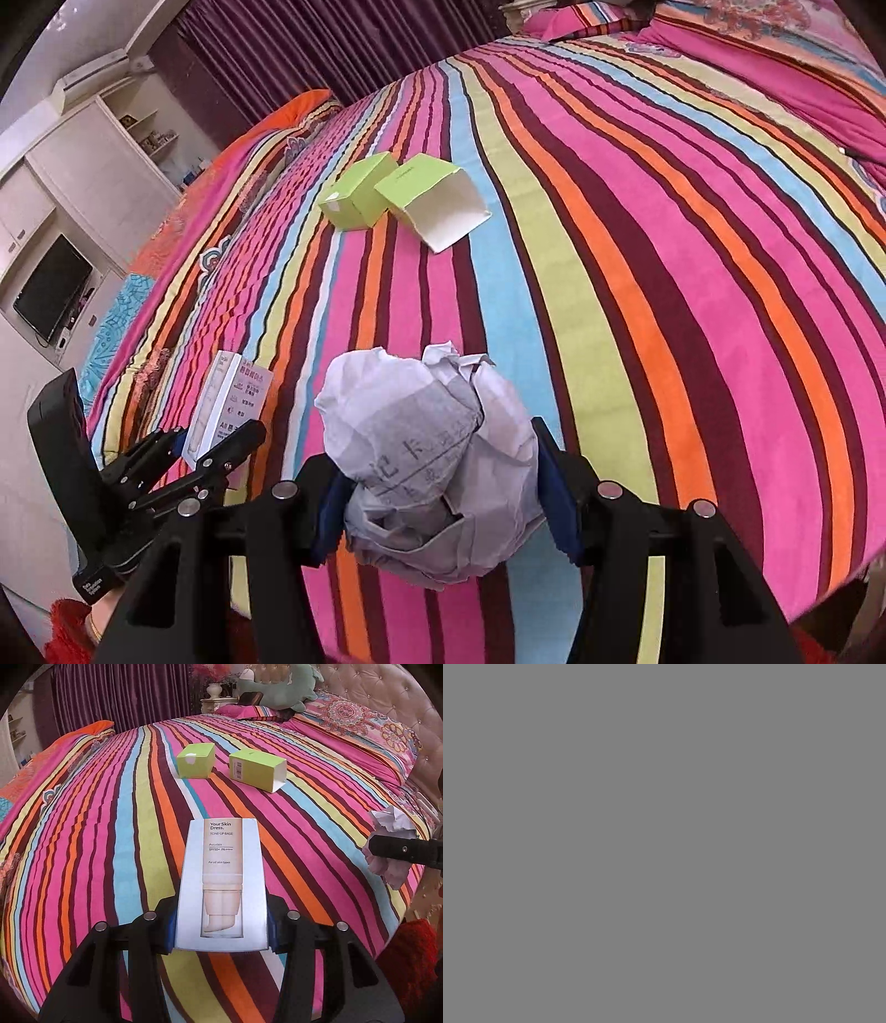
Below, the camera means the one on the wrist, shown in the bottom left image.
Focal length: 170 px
What's farther from the viewpoint: the open-ended carton near [255, 770] or the surface at [223, 876]?
1) the surface at [223, 876] 2) the open-ended carton near [255, 770]
Answer: 2
What's the distance to the closed carton near [195, 760] from the camera position?
1) 27 cm 2) 13 cm
Answer: 1
What distance separates the bed near [91, 818] from the camera?
1) 24 cm 2) 14 cm
Answer: 1
depth from camera for the surface at [227, 699]
1) 123 cm 2) 26 cm 3) 57 cm
Answer: 1
Need depth of the surface at [218, 988] from the camera.
1) 18 cm 2) 10 cm 3) 5 cm
Answer: 2
